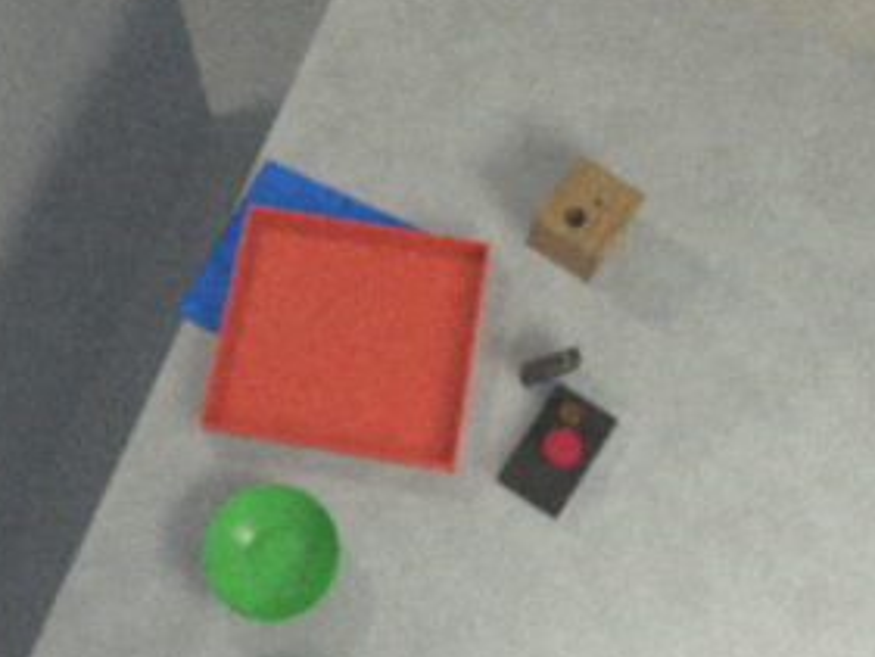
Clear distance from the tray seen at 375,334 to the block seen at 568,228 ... 4.1 centimetres
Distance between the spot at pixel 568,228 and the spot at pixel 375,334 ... 22.2 centimetres
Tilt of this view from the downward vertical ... 20 deg
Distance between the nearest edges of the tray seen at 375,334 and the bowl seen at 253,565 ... 4.7 centimetres
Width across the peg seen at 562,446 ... 3.5 centimetres
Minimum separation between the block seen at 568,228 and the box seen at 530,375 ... 8.4 centimetres
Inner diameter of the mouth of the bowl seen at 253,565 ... 12.7 centimetres
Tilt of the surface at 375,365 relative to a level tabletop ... 0 deg
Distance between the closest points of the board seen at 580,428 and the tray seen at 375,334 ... 4.1 centimetres
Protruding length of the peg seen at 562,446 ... 1.5 centimetres
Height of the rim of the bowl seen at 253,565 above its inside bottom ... 3.6 centimetres
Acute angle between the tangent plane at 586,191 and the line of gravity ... 88 deg
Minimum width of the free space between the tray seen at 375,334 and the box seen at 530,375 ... 4.9 centimetres
